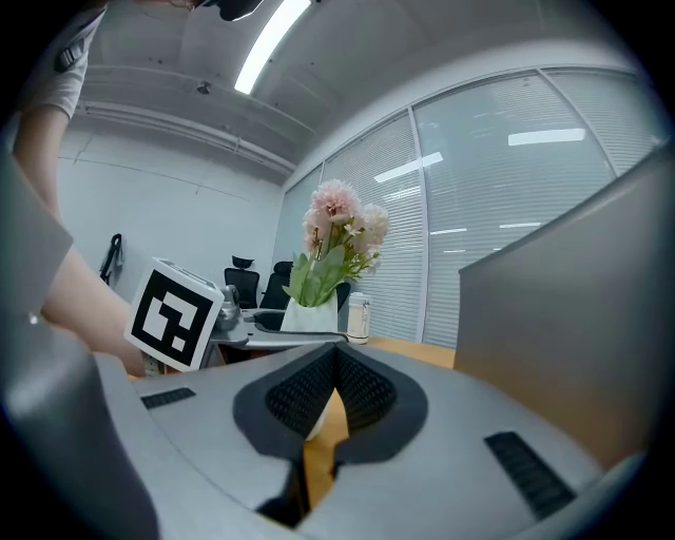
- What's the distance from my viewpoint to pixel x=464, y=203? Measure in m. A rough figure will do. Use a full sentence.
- Looking through the camera, pixel x=464, y=203 is about 0.62m away.
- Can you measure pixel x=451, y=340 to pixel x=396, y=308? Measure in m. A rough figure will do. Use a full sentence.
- From pixel x=451, y=340 to pixel x=396, y=308 it is 0.32m.
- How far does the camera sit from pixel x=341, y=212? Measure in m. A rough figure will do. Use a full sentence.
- The scene depth at pixel x=341, y=212 is 0.17m.
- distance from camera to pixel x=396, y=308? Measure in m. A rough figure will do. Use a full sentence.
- Seen from the camera, pixel x=396, y=308 lies at a depth of 0.82m.
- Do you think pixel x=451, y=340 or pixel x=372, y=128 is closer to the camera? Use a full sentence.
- Of pixel x=372, y=128 and pixel x=451, y=340, the one nearer the lens is pixel x=451, y=340.
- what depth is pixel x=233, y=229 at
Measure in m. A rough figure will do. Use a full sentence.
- Pixel x=233, y=229 sits 2.10m from the camera.
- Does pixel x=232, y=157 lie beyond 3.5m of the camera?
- No
